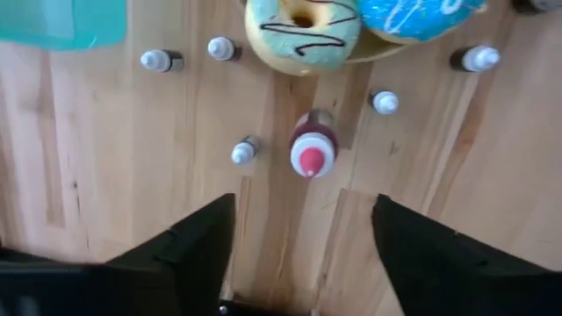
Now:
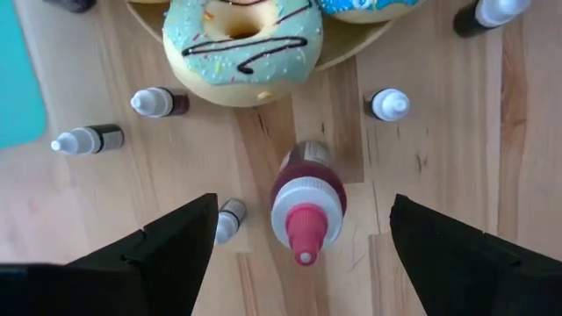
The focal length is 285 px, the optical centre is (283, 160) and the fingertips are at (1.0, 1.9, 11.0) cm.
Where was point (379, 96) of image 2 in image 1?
[380, 94]
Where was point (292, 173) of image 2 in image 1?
[309, 129]
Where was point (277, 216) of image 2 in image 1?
[295, 153]
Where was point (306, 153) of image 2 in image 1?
[320, 118]
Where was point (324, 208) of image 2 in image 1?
[326, 155]
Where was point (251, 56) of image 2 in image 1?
[306, 44]
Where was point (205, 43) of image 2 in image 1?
[278, 24]
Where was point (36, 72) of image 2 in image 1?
out of view
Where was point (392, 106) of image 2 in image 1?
[385, 104]
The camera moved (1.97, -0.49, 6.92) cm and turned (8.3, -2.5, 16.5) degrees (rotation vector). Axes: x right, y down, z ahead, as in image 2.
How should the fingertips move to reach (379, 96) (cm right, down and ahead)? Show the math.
In image 1: (380, 94)
Lens distortion: small
Corrected for the turn = (380, 94) rotated by (-8.3, 2.5, -16.5) degrees = (374, 109)
Shift in y = 109 - 96 = 13 px
Pixels from centre = 109 - 160 = -51 px
Depth = (focal length * move down - pixels from centre * move ahead) / shift = (285 * (-0.49) - (-51) * 6.92) / 13 = (-139.65 - (-352.92)) / 13 = 213.27 / 13 = 16.4 cm
Right of the camera = (x - centre x) * depth / focal length = (379 - 283) * 16.4 / 285 = 5.5 cm
Down from the camera = (y - centre y) * depth / focal length = (96 - 160) * 16.4 / 285 = -3.7 cm
From the fingertips = (right, down, depth) - fingertips = (5.5, -3.7, 16.4) - (1.0, 1.9, 11.0) = (4.5, -5.6, 5.4) cm
Between the fingers? no
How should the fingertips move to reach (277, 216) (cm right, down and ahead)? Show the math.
In image 1: (295, 153)
Lens distortion: small
Corrected for the turn = (295, 153) rotated by (-8.3, 2.5, -16.5) degrees = (311, 189)
Shift in x = 311 - 277 = 34 px
Pixels from centre = 311 - 283 = 28 px
Depth = (focal length * move right - pixels from centre * move ahead) / shift = (285 * 1.97 - 28 * 6.92) / 34 = (561.45 - 193.76) / 34 = 367.69 / 34 = 10.8 cm
Right of the camera = (x - centre x) * depth / focal length = (277 - 283) * 10.8 / 285 = -0.2 cm
Down from the camera = (y - centre y) * depth / focal length = (216 - 160) * 10.8 / 285 = 2.1 cm
From the fingertips = (right, down, depth) - fingertips = (-0.2, 2.1, 10.8) - (1.0, 1.9, 11.0) = (-1.2, 0.2, -0.2) cm
Between the fingers? yes
